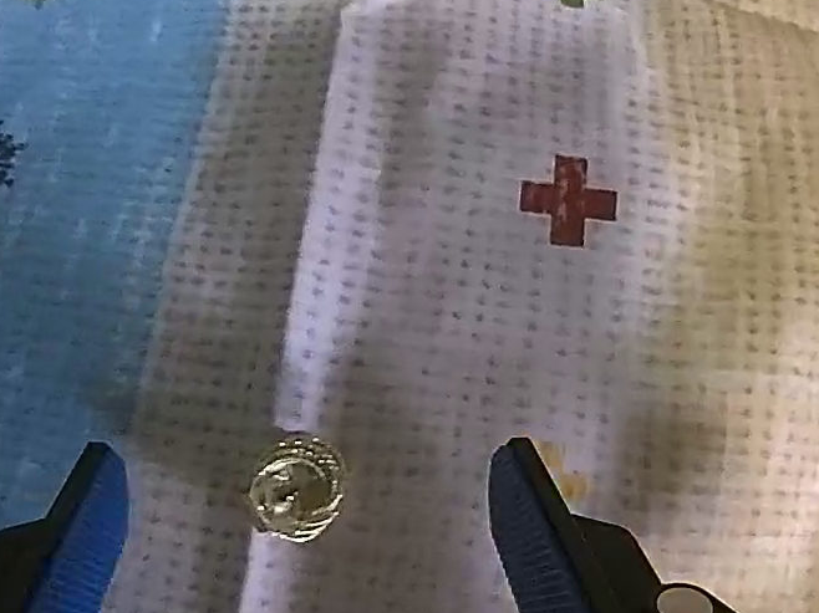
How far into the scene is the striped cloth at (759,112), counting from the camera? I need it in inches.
6.0 inches.

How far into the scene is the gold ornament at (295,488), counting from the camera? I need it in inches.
5.4 inches.

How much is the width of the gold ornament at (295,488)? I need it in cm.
1.7 centimeters.

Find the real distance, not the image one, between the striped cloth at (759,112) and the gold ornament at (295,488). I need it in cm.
13.1 centimeters.

